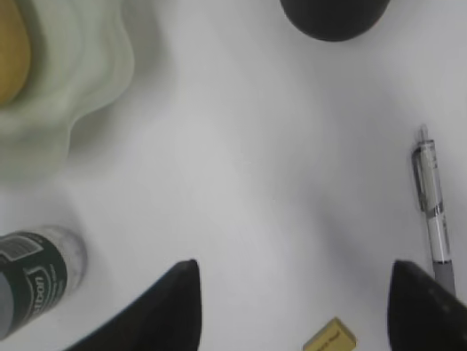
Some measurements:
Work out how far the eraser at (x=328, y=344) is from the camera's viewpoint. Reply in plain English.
About 11.9 inches from the camera.

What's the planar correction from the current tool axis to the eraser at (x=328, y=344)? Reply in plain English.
Move the gripper 1.1 inches to the right and 5.7 inches down.

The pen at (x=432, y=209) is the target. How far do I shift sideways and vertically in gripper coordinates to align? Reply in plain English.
The in-plane displacement from the gripper axis to the pen at (x=432, y=209) amounts to 3.8 inches to the right and 2.1 inches down.

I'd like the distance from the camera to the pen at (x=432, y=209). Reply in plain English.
It's about 11.6 inches away.

